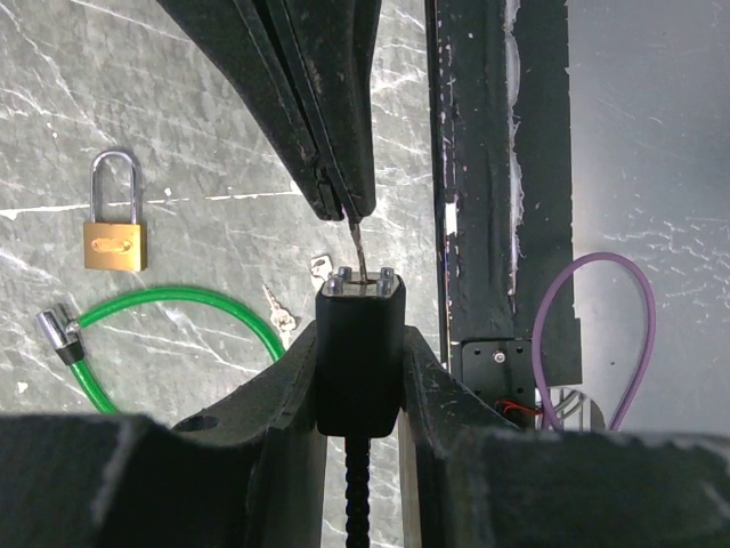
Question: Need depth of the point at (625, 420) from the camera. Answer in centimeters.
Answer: 46.7 centimetres

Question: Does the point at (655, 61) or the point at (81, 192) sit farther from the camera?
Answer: the point at (81, 192)

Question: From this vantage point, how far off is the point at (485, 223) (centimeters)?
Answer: 46.1 centimetres

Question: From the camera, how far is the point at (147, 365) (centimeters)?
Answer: 50.9 centimetres

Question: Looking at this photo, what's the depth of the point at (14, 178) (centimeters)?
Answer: 49.7 centimetres

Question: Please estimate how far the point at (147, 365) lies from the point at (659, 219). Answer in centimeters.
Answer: 52.0 centimetres

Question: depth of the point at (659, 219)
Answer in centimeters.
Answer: 44.3 centimetres

